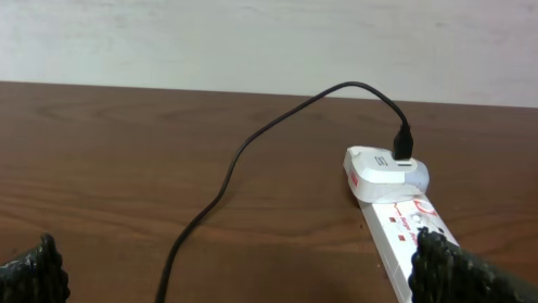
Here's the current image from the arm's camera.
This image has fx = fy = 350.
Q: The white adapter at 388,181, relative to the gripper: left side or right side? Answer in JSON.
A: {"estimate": "right"}
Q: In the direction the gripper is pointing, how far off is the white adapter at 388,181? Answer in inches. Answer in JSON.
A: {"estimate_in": 8.1}
